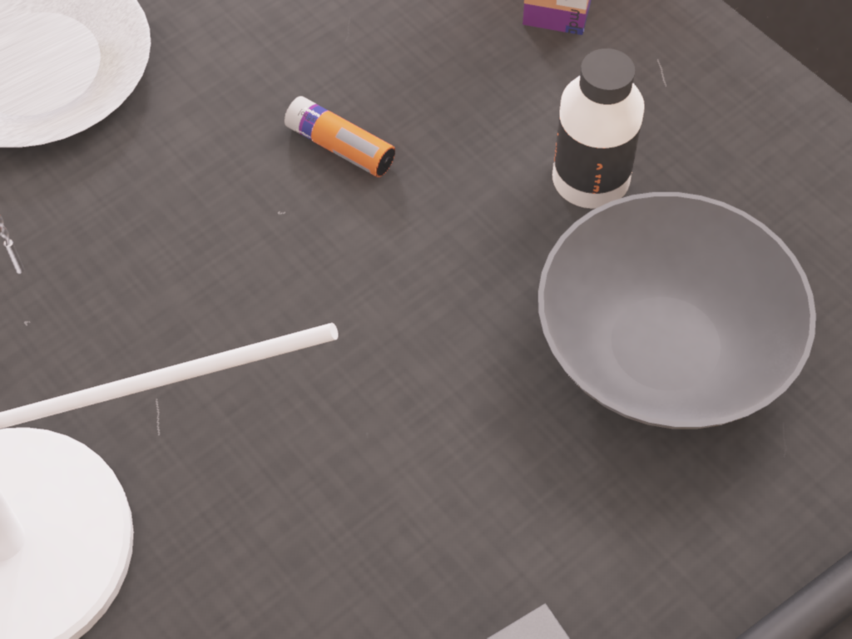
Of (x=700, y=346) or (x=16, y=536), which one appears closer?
(x=16, y=536)

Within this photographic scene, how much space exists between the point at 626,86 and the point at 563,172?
0.265 feet

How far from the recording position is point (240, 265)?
0.867 metres

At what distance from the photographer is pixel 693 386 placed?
819 millimetres

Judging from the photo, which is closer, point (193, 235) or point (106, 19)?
point (193, 235)

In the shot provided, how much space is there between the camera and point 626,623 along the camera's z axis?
752 mm

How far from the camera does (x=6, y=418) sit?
644mm

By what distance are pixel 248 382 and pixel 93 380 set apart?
0.287ft

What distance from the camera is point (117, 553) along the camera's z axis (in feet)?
2.487

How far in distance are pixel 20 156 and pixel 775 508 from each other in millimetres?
500

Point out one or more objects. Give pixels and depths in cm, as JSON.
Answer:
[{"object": "bowl", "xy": [676, 309], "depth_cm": 84.5}, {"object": "battery", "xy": [339, 136], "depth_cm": 89.2}]

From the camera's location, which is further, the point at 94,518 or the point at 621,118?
the point at 621,118

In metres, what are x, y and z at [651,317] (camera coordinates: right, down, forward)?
(0.129, -0.001, 0.843)

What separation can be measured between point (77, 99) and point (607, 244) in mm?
349

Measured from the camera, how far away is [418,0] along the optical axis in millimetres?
976

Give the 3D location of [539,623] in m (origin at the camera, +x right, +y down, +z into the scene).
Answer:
(0.054, 0.144, 0.693)

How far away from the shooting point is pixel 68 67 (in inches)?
37.06

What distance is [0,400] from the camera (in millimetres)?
821
